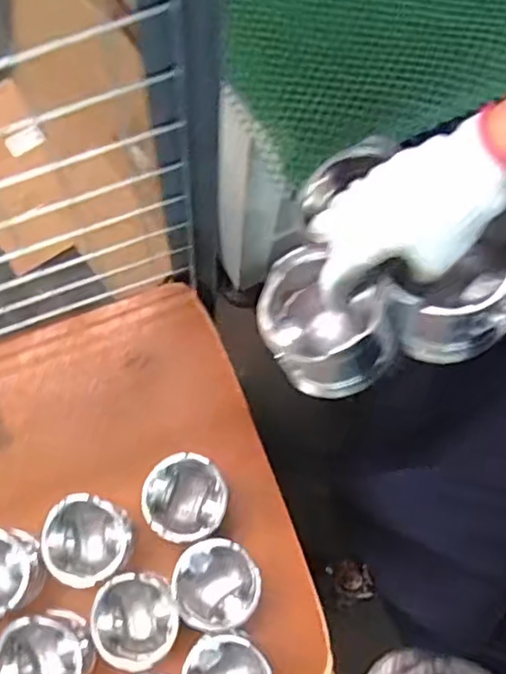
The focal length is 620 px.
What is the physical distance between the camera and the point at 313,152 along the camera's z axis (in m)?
0.66

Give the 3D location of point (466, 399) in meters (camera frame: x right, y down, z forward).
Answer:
(0.186, 0.059, 0.570)

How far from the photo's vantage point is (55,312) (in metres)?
0.76

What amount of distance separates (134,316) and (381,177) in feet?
1.39

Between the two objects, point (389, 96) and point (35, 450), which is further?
point (35, 450)

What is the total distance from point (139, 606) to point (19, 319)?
36.4 centimetres

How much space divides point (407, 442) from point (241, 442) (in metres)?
0.21

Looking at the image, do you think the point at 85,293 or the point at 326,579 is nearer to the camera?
the point at 85,293

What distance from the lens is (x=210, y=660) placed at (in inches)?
24.21

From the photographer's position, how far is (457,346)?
0.48 metres

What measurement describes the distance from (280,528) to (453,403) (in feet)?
0.87

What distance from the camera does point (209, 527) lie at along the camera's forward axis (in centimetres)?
64.6

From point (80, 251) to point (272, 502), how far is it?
36.5 centimetres

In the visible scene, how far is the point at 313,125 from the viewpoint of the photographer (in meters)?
0.66

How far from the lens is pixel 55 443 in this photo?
74.2 centimetres

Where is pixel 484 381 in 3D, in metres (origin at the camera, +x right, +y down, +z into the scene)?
(0.198, 0.043, 0.562)

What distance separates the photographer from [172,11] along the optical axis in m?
0.41

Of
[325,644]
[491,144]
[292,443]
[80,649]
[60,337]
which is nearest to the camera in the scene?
[491,144]

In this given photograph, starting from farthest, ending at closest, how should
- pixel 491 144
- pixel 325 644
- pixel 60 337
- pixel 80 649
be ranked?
pixel 60 337, pixel 325 644, pixel 80 649, pixel 491 144

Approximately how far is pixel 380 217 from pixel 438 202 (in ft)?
0.14

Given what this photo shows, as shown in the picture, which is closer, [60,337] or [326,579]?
[60,337]

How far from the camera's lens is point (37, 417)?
74.4cm

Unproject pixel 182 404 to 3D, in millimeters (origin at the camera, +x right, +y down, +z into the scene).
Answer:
(-89, 87, 761)
